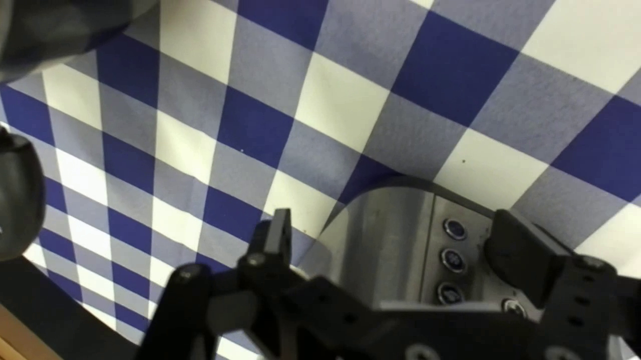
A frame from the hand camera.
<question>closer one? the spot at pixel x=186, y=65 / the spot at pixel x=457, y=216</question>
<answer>the spot at pixel x=457, y=216</answer>
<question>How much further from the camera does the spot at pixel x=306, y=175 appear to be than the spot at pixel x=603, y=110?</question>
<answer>7.1 centimetres</answer>
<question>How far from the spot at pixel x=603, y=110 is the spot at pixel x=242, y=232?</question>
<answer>22.9 centimetres</answer>
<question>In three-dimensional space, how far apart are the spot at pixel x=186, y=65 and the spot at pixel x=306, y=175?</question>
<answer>9.5 centimetres</answer>
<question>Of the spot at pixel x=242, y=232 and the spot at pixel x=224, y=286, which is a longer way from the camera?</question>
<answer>the spot at pixel x=242, y=232</answer>
